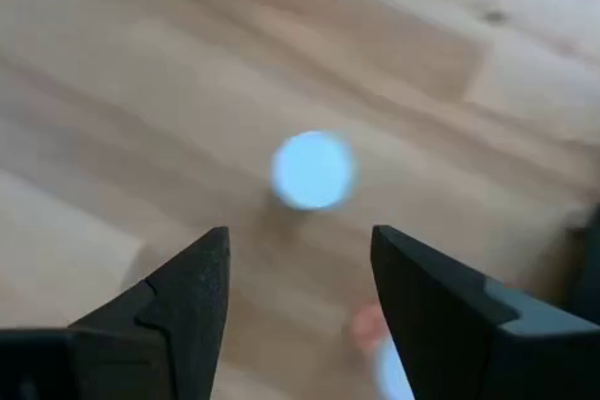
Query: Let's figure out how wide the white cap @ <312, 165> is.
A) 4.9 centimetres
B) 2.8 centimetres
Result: B
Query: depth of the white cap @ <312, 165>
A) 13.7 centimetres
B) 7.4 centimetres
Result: A
